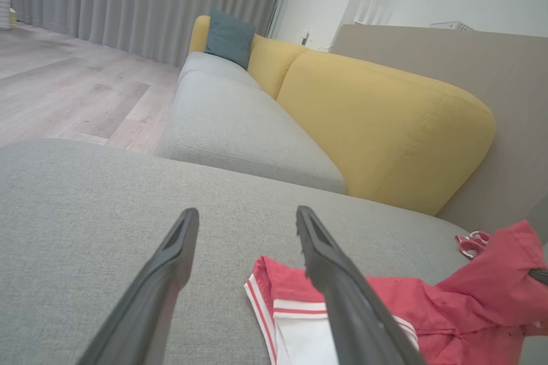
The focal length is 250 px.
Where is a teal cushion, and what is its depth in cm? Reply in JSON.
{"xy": [231, 33], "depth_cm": 242.3}
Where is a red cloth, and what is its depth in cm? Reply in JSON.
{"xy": [472, 315], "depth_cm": 24.8}
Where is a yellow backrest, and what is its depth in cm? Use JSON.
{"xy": [400, 127], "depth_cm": 67.9}
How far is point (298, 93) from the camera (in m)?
1.324
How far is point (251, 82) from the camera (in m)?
1.735
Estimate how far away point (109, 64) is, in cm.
237.8
